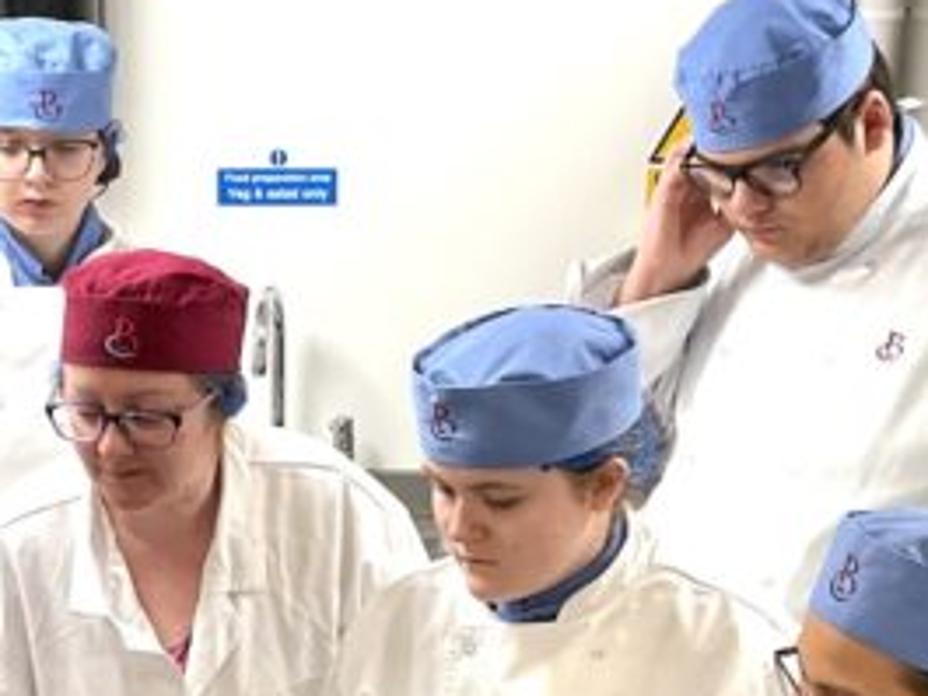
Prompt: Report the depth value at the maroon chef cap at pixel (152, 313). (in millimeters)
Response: about 2695 mm

